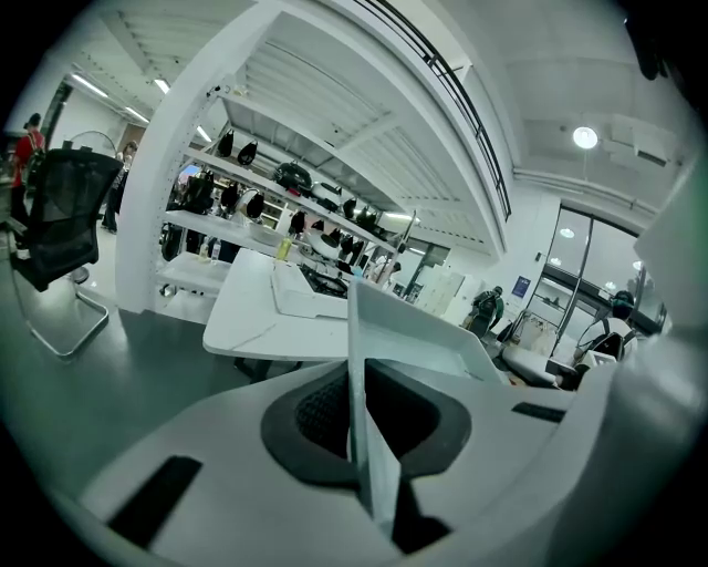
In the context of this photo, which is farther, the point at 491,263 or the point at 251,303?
the point at 491,263

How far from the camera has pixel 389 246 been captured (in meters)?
1.682

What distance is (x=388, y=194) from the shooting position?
4.655 ft

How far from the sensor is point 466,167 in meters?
1.651

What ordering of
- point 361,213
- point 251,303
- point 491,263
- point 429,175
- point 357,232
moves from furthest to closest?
point 491,263 > point 429,175 > point 361,213 > point 357,232 > point 251,303

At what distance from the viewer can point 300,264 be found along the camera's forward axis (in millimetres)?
1301

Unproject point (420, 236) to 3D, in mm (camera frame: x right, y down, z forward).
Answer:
(2230, -1574, 5382)

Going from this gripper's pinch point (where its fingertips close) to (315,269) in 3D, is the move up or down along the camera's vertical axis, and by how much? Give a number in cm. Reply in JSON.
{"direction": "up", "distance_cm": 15.8}

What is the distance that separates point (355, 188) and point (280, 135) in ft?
3.088

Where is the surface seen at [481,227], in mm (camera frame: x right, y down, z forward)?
(2382, -1039, 2639)

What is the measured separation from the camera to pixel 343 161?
1.114 metres

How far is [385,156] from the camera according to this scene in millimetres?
2443

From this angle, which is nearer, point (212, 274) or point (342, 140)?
point (212, 274)

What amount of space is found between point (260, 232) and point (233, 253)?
2.861 ft

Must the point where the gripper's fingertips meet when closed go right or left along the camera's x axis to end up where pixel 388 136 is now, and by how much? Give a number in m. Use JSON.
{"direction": "right", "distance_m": 0.469}

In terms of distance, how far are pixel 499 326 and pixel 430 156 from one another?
3.923 metres

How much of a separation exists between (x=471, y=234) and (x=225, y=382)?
5.212 m

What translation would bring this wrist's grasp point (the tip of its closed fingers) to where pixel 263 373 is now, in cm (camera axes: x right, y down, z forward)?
(-34.8, 28.6, 42.1)

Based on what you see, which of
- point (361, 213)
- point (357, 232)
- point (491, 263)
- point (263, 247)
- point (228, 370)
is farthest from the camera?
point (491, 263)

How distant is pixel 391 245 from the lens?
1805 millimetres

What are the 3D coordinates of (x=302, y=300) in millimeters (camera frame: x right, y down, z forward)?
(-158, 54, 483)

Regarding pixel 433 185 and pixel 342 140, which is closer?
pixel 342 140

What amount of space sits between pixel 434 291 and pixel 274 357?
467.6cm

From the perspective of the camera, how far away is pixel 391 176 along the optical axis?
9.995ft

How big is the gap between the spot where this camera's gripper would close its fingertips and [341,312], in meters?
0.474

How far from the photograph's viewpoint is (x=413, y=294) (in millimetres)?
5348

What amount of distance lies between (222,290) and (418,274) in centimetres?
561.2
